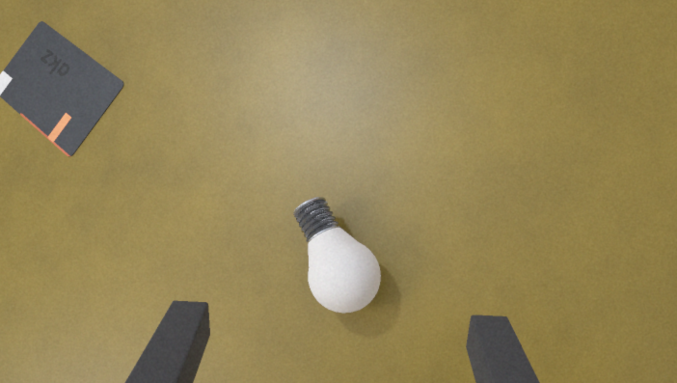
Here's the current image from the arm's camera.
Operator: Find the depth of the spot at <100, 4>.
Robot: 0.353 m
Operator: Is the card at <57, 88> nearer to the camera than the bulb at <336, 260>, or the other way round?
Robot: the bulb
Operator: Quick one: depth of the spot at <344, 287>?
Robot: 0.238 m
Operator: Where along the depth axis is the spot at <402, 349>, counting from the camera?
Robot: 0.255 m
